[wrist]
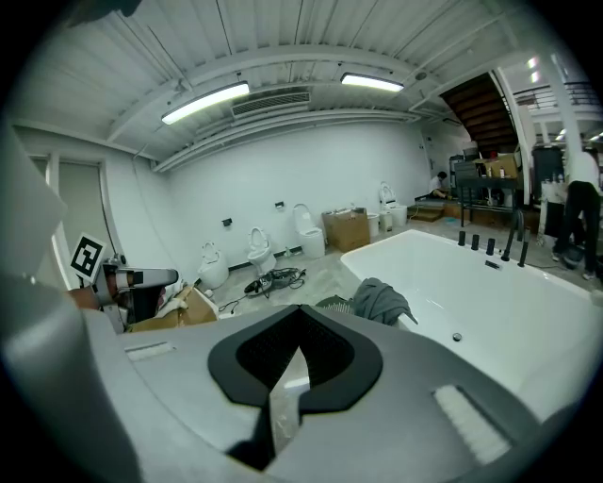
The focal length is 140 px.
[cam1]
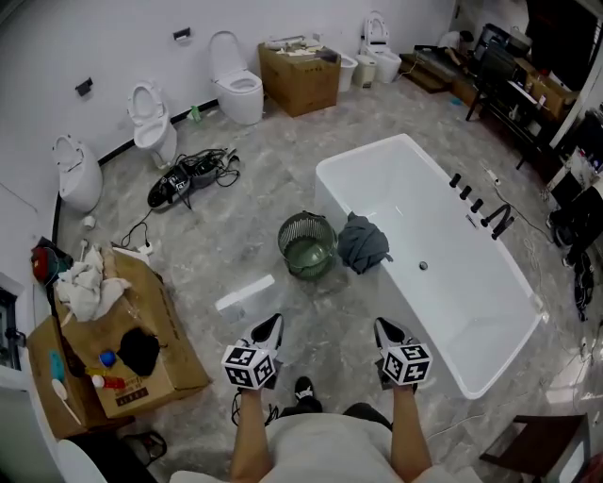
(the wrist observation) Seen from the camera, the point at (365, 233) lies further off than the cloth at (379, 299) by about 6 ft.
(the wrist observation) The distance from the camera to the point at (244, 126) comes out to 6 ft.
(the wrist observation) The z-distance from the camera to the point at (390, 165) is 10 ft.
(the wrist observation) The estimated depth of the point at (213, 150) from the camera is 8 ft.
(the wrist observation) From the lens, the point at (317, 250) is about 8 ft away.
